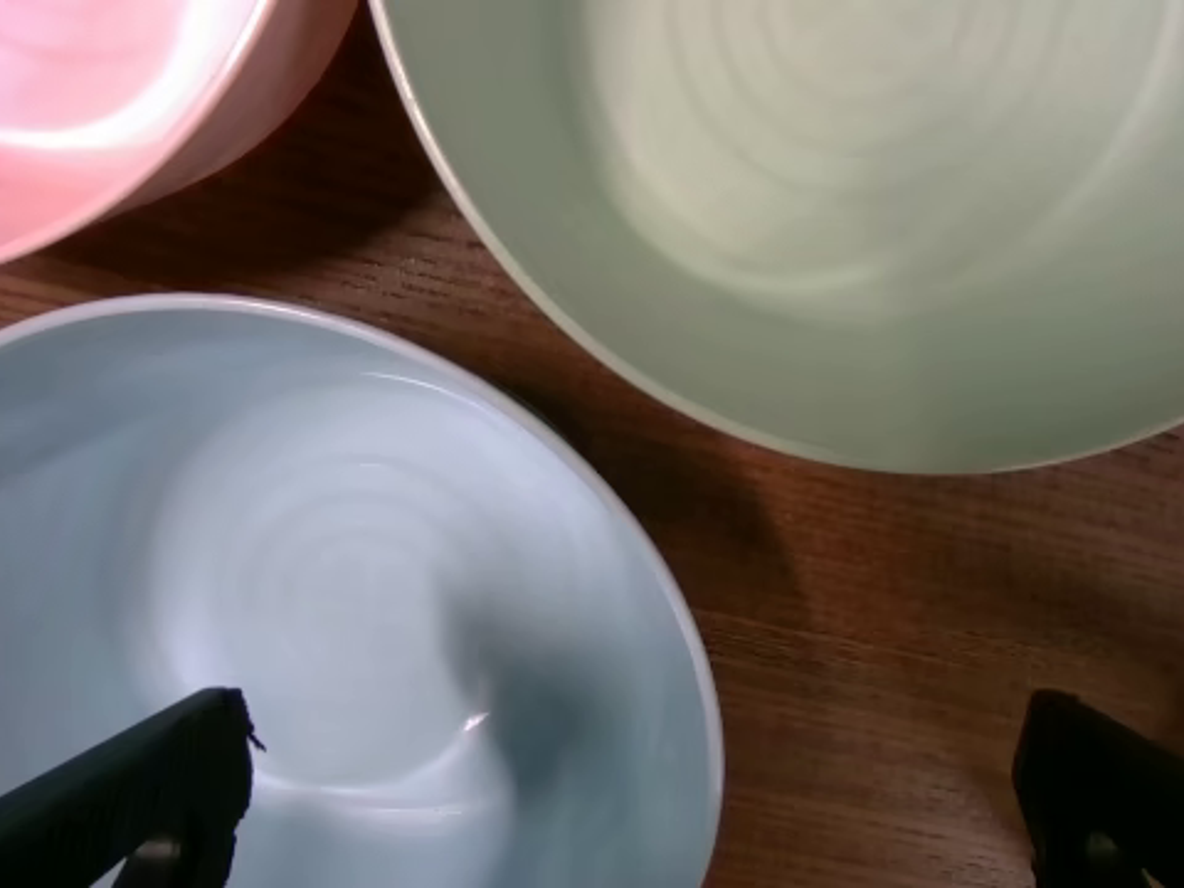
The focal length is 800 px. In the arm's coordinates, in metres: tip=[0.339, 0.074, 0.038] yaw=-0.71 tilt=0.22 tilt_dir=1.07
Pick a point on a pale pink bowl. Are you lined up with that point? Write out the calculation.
Pale pink bowl: pixel (40, 109)
Where the gripper would land: (638, 650)
Gap right in the image ~ -0.098 m
Gap up in the image ~ 0.075 m
Image right, in the arm's axes = (cos(yaw), sin(yaw)) = (cos(-0.71), sin(-0.71)) = (0.758, -0.652)
Image up, in the arm's axes = (-sin(yaw), cos(yaw)) = (0.652, 0.758)
Move = gap right * image right + gap up * image up = -0.098 * (0.758, -0.652) + 0.075 * (0.652, 0.758) = (-0.025, 0.121) m
Target = tip + move = (0.339, 0.074) + (-0.025, 0.121) = (0.314, 0.195) m
Length of the move = sqrt((-0.025)**2 + 0.121**2) = 0.124 m
Lined up (within 0.02 m)? 0.124 >= 0.02, so no
